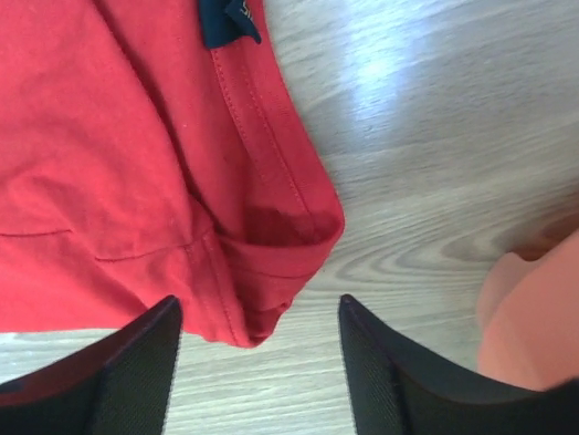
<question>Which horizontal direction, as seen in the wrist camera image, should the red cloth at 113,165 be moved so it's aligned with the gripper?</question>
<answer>Right</answer>
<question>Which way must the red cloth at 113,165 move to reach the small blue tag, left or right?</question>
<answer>Right</answer>
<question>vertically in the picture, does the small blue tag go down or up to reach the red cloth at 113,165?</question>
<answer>Down</answer>
